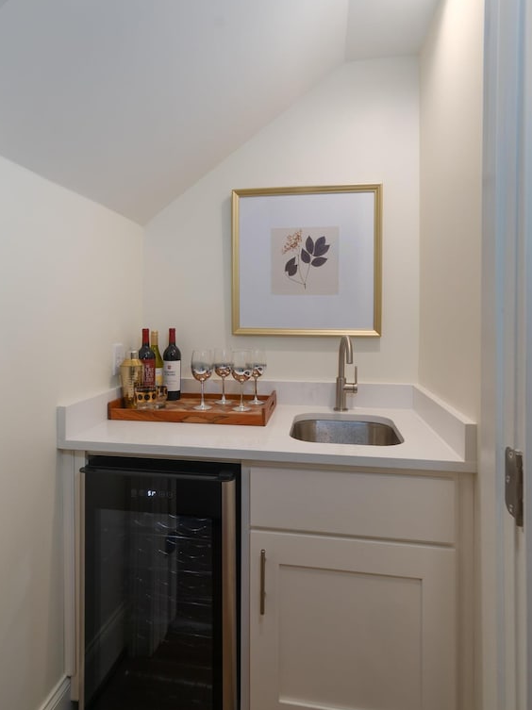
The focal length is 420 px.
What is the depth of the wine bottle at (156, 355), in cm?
187.0
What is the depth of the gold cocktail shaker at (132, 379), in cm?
169.4
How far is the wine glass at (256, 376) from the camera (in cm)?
173.7
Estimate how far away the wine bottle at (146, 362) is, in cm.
173.1
